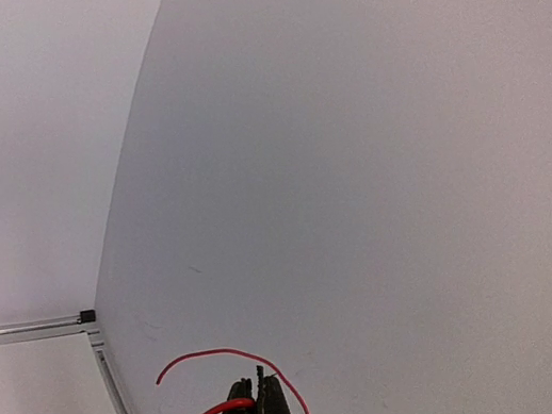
camera-to-point [344, 29] distance (centimeters)	21.7
camera-to-point [96, 7] distance (centimeters)	35.7
camera-to-point [49, 29] distance (centimeters)	33.7
camera-to-point [79, 329] distance (centimeters)	62.0
camera-to-point [31, 294] distance (centimeters)	54.8
camera-to-point [68, 204] distance (centimeters)	50.0
